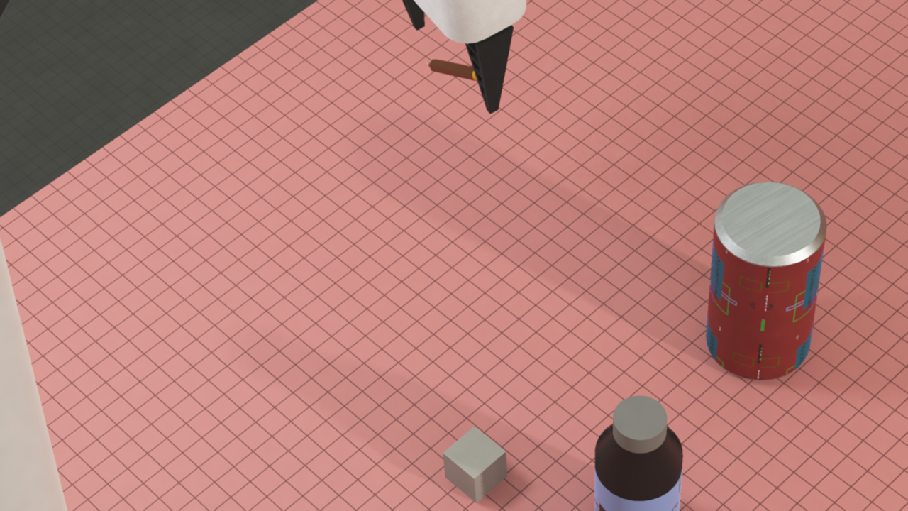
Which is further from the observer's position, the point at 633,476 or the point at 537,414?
the point at 537,414

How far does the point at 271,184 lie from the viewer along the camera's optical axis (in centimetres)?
137.5

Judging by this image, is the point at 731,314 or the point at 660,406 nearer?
the point at 660,406

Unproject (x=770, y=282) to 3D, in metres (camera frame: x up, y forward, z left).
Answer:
(-0.016, 1.165, -0.186)

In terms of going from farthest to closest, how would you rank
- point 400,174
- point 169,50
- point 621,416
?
1. point 169,50
2. point 400,174
3. point 621,416

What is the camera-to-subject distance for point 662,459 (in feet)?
3.619

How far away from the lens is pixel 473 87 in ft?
4.672

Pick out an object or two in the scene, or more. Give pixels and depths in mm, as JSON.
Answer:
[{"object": "bottle", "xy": [638, 460], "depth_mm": 1099}, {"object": "pencil", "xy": [452, 69], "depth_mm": 1211}]

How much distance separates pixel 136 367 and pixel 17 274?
121mm

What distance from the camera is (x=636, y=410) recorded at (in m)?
1.098

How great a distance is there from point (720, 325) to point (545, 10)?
13.77 inches

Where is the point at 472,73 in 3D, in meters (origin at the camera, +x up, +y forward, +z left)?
(0.109, 1.181, -0.011)

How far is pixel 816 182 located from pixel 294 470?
1.348 feet

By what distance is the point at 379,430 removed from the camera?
1.238 metres

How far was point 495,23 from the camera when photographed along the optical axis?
1.103 meters

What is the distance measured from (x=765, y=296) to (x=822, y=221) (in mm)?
56

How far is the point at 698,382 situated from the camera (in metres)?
1.248

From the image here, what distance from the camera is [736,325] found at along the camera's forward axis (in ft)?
3.961
